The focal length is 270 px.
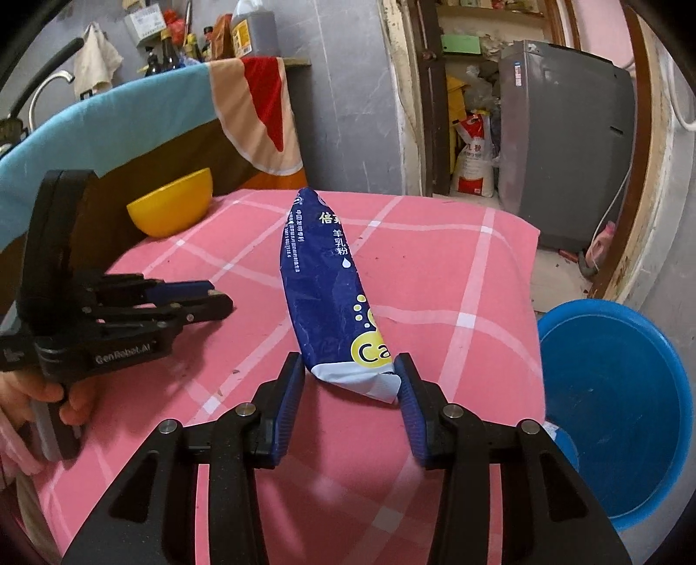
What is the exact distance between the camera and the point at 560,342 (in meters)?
0.24

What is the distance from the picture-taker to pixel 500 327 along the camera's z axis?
123mm

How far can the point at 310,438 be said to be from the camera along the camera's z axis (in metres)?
0.10

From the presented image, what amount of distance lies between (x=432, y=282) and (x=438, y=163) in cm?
137.8

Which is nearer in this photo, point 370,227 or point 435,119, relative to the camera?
point 370,227

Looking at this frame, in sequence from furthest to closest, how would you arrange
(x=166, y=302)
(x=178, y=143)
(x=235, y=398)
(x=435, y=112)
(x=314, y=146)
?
(x=435, y=112), (x=314, y=146), (x=178, y=143), (x=166, y=302), (x=235, y=398)

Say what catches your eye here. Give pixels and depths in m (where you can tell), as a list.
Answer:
- blue plastic tub (617, 412)
- dark blue pouch (326, 283): 0.136 m

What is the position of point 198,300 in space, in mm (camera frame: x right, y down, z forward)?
(-99, 7, 162)

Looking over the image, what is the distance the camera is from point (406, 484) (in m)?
0.08

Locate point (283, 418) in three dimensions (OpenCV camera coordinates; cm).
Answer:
(-2.0, 4.1, 7.7)

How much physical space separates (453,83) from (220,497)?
62.51 inches

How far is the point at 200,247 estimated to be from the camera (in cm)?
26.6

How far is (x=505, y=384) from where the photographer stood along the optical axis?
0.334 feet

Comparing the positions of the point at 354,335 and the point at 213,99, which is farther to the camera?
the point at 213,99

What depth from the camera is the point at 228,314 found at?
0.18 metres

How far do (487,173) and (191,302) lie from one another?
1.54 meters

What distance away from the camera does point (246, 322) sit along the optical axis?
0.564 feet

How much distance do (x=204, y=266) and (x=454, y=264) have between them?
22.6cm
